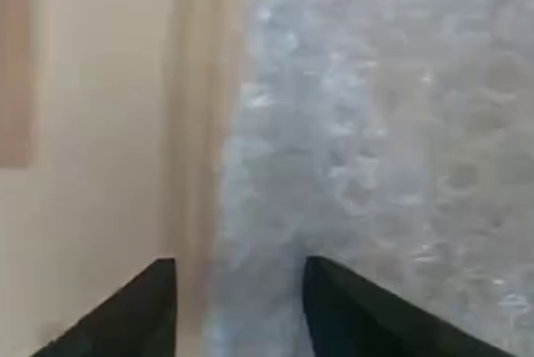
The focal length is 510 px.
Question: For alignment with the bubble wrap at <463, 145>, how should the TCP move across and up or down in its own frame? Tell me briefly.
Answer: Jog 43 millimeters right and 30 millimeters up.

